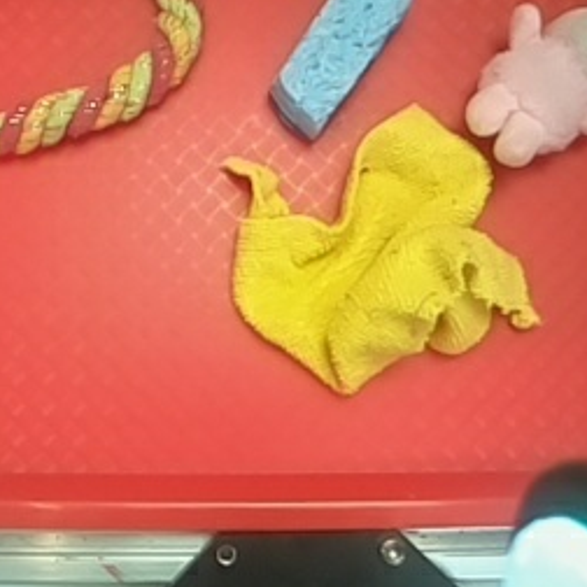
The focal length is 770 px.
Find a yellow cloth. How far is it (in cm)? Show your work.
Pixel: (385, 257)
Edge pixels: (234, 295), (478, 216)
Size in the image = sqrt((478 - 234)**2 + (295 - 216)**2) = 256 px
Actual size ~ 9.2 cm
Distance = focal length * actual size / size in the image = 770 * 9.2 / 256 = 27.7 cm
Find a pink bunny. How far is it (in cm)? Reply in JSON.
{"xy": [569, 75], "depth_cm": 26.9}
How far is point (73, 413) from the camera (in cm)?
28.7
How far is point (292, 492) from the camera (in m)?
0.275
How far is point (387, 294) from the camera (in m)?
0.246
